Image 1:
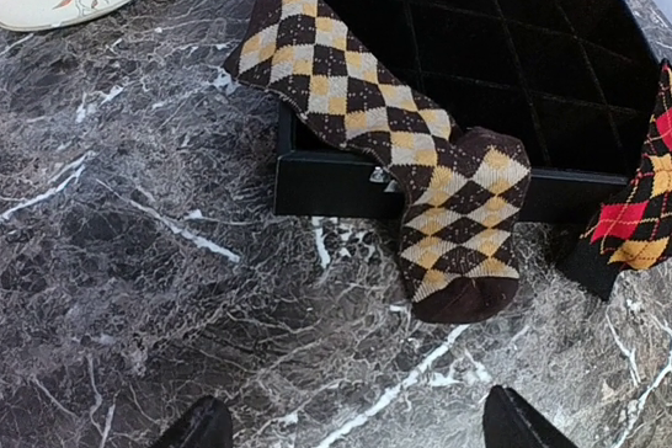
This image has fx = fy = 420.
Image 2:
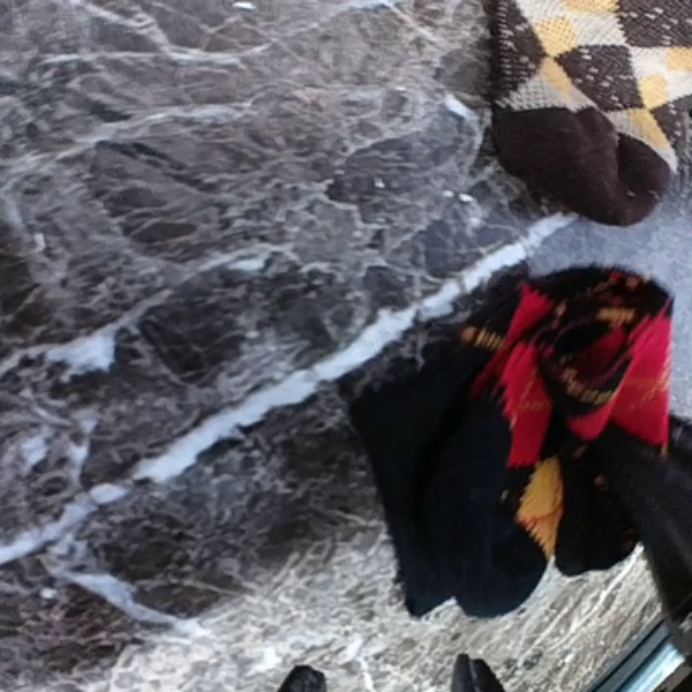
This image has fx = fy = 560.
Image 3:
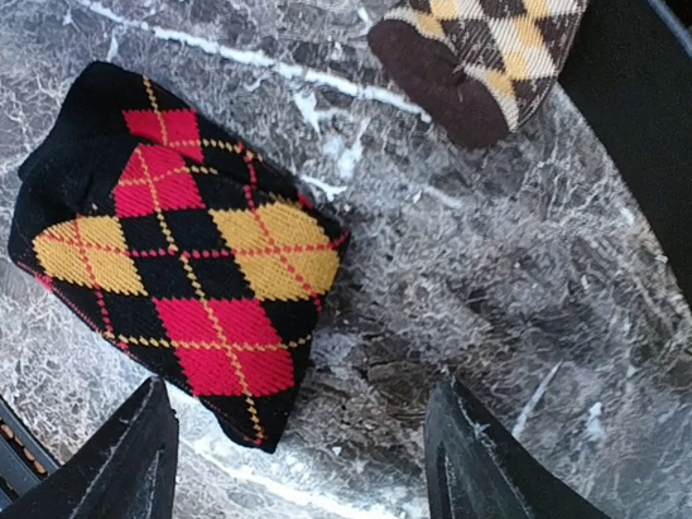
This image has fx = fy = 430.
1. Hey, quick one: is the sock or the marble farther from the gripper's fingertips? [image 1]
marble
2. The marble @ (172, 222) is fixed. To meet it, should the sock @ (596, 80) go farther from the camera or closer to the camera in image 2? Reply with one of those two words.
closer
